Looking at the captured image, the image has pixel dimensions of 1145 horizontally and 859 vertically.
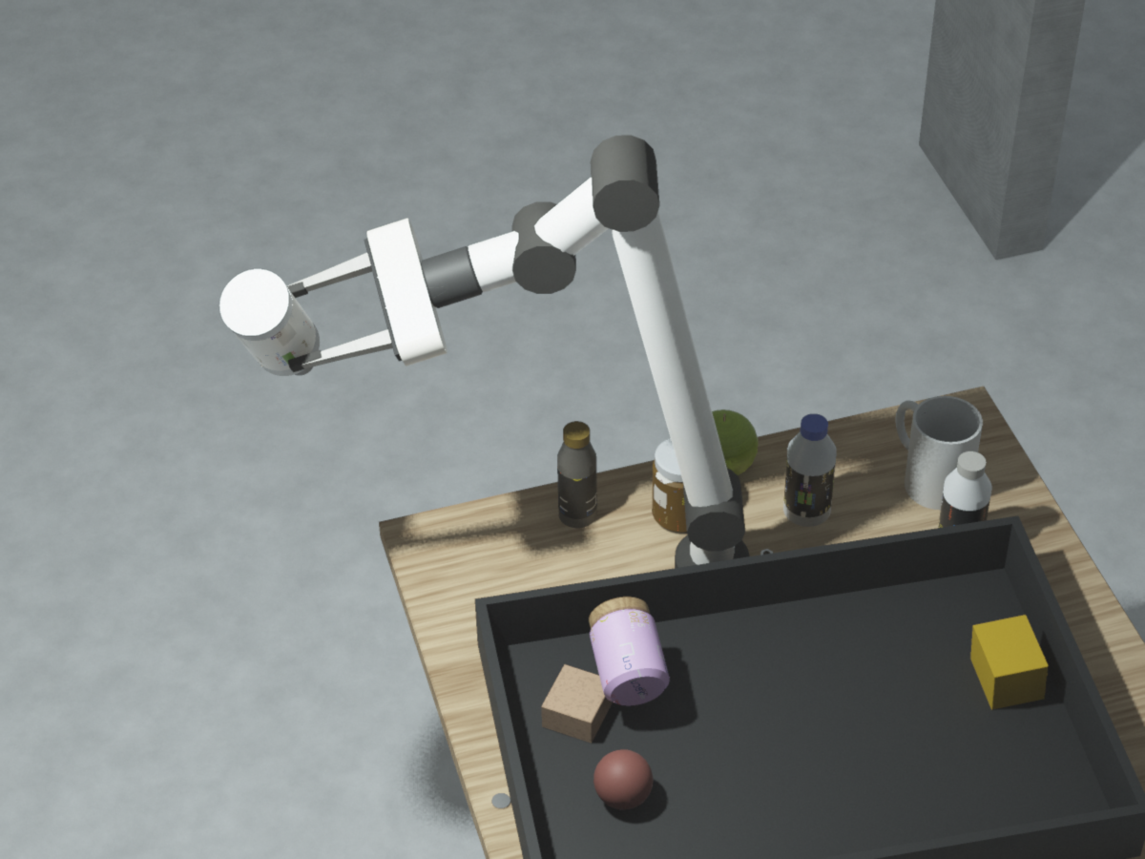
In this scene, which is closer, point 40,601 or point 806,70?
point 40,601

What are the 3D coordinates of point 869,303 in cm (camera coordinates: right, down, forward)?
(50.9, -21.5, 393.2)

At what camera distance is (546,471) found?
365.7cm

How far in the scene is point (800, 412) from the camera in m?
3.74

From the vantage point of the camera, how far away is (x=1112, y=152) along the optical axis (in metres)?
4.22

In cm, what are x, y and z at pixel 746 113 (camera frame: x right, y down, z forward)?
(32.8, -59.5, 432.1)

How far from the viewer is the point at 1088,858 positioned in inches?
88.85

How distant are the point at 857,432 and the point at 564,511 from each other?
37.3 cm

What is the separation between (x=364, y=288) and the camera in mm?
3977

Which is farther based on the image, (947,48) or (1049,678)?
(947,48)

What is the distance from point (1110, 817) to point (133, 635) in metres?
1.69

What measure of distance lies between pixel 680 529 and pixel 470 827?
0.78 metres

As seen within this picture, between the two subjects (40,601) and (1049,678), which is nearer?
(1049,678)

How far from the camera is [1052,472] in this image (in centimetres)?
364.0

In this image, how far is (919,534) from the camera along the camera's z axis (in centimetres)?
248.2

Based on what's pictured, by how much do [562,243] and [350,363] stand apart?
167.2 centimetres

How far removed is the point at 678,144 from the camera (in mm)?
4255
